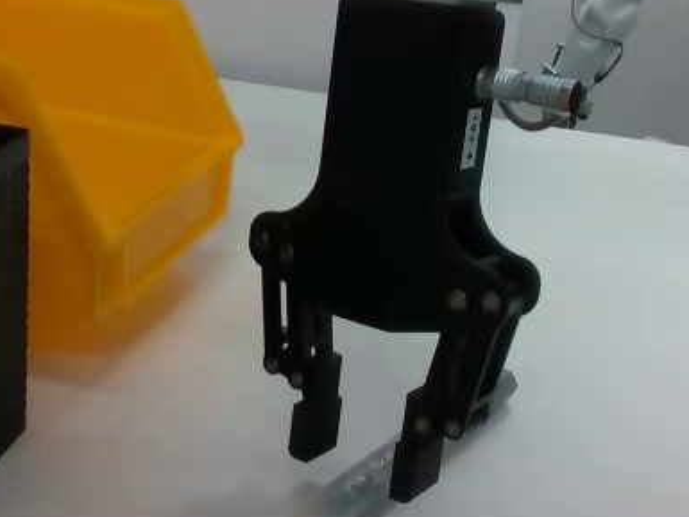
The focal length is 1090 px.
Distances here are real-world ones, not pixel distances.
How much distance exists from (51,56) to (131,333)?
144mm

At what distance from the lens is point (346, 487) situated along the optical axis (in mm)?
347

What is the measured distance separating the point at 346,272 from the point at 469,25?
0.08m

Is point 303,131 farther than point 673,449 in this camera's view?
Yes

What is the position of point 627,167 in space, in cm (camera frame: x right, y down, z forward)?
(18.4, -6.0, 71.6)

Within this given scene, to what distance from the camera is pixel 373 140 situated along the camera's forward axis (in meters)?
0.29

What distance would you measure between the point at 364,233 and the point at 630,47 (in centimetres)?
215.9

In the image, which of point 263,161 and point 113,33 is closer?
point 113,33

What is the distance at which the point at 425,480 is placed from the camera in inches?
12.89

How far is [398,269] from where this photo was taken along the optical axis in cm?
29.7

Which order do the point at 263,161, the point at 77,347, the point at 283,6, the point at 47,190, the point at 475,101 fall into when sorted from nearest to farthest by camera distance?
the point at 475,101 → the point at 47,190 → the point at 77,347 → the point at 263,161 → the point at 283,6

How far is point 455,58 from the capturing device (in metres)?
0.27

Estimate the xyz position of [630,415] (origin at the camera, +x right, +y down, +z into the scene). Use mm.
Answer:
(110, 61, 431)

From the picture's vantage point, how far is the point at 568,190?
661mm

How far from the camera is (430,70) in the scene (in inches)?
10.88

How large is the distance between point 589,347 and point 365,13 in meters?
0.24

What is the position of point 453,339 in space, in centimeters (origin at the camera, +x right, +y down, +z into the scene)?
(2.9, 2.2, 29.7)

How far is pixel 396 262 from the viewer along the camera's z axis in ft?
0.97

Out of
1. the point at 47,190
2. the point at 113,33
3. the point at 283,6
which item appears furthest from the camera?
the point at 283,6

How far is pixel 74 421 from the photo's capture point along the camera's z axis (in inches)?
15.20

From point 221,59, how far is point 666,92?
171.3 centimetres

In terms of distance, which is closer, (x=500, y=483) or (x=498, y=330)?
(x=498, y=330)

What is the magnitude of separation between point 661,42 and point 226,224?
76.59 inches
